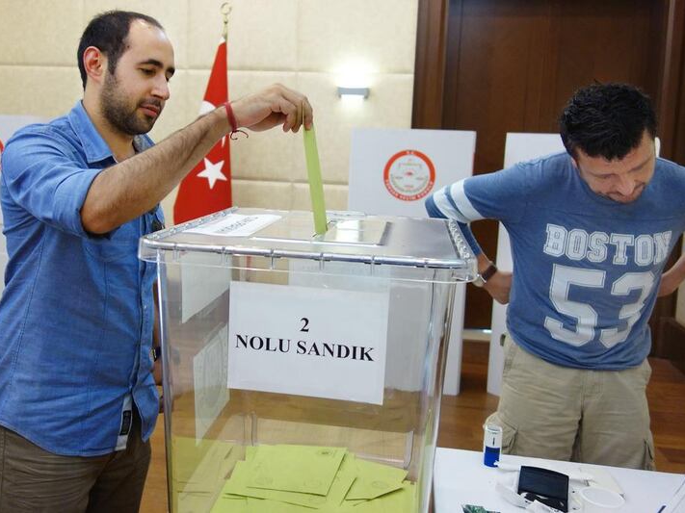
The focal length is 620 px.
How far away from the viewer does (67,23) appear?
398 centimetres

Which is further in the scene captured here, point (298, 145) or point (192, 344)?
point (298, 145)

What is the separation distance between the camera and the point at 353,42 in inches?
148

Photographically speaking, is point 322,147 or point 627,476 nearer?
point 627,476

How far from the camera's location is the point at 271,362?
1.84 ft

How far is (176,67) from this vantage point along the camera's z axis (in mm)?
3915

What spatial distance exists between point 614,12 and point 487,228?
4.89ft

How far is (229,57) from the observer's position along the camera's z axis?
3.89 m

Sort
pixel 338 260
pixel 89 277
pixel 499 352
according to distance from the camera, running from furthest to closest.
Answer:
pixel 499 352 → pixel 89 277 → pixel 338 260

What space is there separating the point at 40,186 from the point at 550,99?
356 cm

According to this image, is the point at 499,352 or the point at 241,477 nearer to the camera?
the point at 241,477

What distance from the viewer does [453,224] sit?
2.59 ft

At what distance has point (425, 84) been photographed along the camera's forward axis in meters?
3.73

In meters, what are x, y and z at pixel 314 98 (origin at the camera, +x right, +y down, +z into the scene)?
(-0.17, -0.98, 3.84)

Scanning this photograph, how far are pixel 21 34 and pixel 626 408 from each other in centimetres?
420

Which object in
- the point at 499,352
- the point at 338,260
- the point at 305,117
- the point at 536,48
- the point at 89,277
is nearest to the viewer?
the point at 338,260

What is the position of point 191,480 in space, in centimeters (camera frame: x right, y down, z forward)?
(-15, 22, 62)

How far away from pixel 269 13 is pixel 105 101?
304 cm

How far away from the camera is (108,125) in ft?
3.46

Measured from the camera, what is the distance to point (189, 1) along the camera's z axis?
3.86 metres

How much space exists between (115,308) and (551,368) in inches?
35.7

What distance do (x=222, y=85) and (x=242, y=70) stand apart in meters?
0.51

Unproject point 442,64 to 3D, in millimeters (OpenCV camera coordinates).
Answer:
(600, -1148, 3705)
